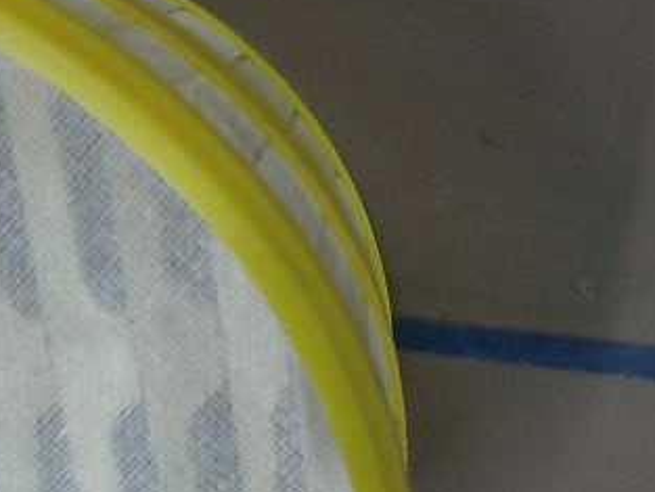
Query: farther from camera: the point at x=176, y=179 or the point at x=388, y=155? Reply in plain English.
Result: Of the point at x=176, y=179 and the point at x=388, y=155, the one sitting further away is the point at x=388, y=155.
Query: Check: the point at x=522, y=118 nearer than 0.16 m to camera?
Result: Nope
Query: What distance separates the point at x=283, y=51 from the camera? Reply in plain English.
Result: The depth at the point at x=283, y=51 is 0.249 m.
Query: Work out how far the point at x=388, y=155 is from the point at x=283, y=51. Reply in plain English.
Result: A string stretched from the point at x=388, y=155 to the point at x=283, y=51 would measure 0.038 m.
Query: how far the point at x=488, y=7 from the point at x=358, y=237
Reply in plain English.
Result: The direct distance between the point at x=488, y=7 and the point at x=358, y=237 works out to 0.072 m.
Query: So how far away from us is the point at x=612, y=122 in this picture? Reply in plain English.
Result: The depth at the point at x=612, y=122 is 0.251 m.
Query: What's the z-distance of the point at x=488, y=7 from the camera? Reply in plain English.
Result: The point at x=488, y=7 has a depth from the camera of 0.244 m.
